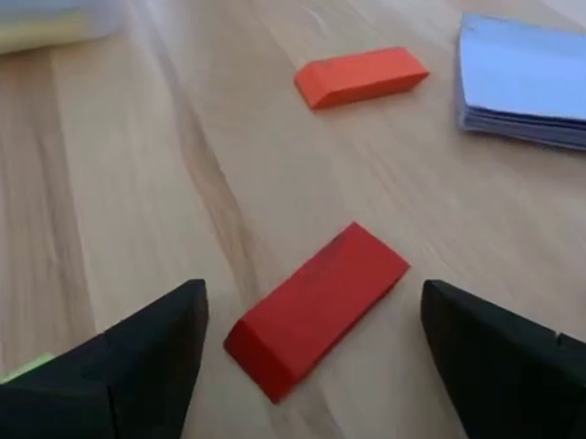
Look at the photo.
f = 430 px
The way the red block @ (317, 307) must go, vertically in the frame, to land at the orange block @ (361, 76) is up.
Pushing the red block @ (317, 307) to the orange block @ (361, 76) moves it, in depth from the camera, farther
